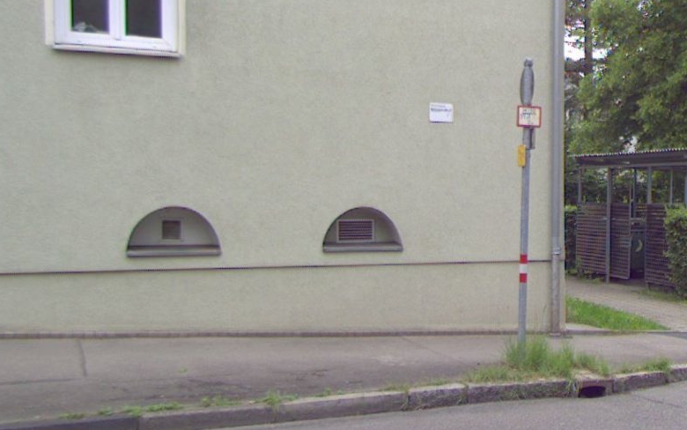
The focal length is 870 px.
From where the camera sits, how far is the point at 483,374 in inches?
309

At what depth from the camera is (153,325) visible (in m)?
9.59

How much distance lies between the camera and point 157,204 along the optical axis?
32.5 feet

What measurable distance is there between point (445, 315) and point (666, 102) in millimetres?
22905

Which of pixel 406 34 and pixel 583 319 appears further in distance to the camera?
pixel 583 319

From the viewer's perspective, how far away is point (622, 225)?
18945 mm

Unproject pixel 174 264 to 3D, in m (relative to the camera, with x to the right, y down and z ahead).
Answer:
(-1.71, 0.51, 9.64)

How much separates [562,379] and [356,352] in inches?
79.9

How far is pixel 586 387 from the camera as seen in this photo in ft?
28.0

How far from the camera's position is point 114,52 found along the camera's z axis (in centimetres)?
940

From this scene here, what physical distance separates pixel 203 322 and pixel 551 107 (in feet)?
15.5

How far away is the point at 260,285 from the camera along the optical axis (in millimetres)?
9885

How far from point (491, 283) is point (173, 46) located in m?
4.40

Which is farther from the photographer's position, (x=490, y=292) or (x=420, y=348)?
(x=490, y=292)

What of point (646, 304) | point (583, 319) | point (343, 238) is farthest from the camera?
point (646, 304)

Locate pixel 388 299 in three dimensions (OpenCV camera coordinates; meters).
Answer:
(0.54, 0.95, 10.24)

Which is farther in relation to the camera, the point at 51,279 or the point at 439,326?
the point at 439,326

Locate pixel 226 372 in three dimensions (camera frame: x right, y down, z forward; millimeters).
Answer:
(-945, 1272, 7618)

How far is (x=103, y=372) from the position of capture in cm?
760

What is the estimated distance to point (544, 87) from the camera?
10614 millimetres

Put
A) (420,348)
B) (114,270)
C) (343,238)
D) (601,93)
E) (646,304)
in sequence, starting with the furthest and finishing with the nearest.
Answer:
(601,93) > (646,304) > (343,238) > (114,270) > (420,348)

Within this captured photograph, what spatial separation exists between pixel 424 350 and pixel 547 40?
13.7 feet

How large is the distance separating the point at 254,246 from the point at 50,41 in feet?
8.98
